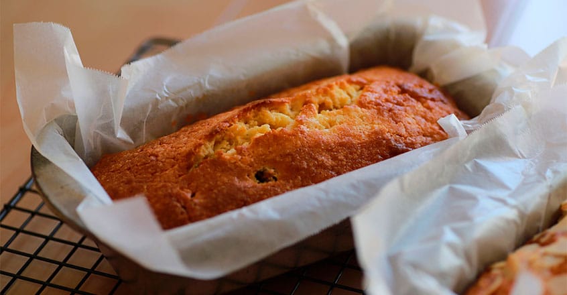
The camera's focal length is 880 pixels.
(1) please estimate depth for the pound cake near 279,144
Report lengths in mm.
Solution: 416 mm
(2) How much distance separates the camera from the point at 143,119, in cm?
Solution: 45.7 cm
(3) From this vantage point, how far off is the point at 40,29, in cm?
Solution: 41.8 cm
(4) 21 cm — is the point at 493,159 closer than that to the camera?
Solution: no
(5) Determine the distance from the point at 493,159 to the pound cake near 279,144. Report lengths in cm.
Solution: 9.8 cm
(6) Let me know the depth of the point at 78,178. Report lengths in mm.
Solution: 392 mm
